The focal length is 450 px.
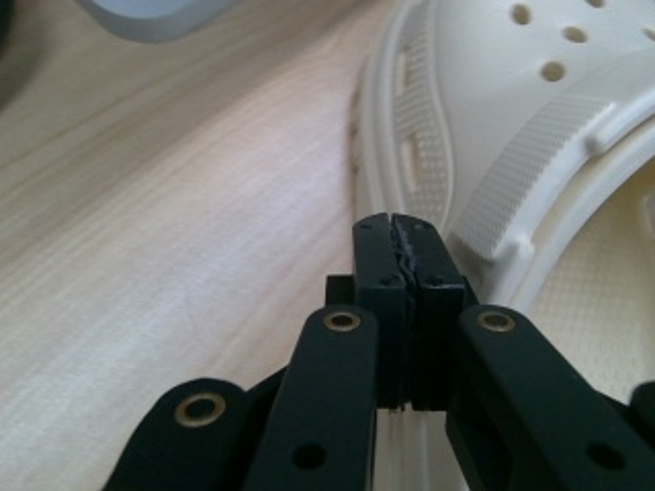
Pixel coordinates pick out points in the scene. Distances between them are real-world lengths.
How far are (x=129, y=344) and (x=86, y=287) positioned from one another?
2.3cm

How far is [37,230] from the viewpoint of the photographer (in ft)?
0.474

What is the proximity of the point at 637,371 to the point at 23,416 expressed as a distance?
0.210 metres

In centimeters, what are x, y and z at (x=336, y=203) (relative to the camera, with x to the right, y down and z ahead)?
(0.4, -1.5, 16.4)

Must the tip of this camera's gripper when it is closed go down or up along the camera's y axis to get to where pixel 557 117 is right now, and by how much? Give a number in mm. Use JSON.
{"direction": "up", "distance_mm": 28}

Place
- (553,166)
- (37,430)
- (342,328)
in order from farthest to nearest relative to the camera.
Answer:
(37,430), (553,166), (342,328)

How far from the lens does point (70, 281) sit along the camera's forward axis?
0.464ft

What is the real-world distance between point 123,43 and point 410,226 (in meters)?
0.137

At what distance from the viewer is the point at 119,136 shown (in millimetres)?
158

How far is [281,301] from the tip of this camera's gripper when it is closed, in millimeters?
52

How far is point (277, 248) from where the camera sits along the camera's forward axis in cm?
15.6

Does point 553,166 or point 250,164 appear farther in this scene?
point 250,164

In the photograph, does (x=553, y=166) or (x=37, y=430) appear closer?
(x=553, y=166)

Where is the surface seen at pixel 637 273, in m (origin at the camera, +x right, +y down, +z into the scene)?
(0.124, 0.011, 0.171)

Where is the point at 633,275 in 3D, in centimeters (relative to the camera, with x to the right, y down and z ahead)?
(12.2, 1.2, 17.1)

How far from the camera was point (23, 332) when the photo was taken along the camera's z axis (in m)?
0.135

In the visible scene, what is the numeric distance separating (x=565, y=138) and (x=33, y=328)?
152 mm

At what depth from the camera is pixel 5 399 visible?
0.129 metres

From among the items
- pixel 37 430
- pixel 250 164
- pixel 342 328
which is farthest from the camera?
pixel 250 164

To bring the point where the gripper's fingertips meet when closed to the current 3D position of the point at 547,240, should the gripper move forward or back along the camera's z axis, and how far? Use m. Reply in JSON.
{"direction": "back", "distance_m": 0.024}

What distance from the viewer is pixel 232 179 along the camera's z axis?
160mm

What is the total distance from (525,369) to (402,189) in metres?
0.078

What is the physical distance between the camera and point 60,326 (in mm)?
137

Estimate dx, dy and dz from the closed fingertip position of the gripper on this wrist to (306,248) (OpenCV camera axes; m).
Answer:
(-0.022, -0.001, 0.046)

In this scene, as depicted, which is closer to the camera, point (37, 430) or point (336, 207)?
point (37, 430)

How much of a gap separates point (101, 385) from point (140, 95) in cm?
10.1

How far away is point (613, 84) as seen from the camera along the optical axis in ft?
0.287
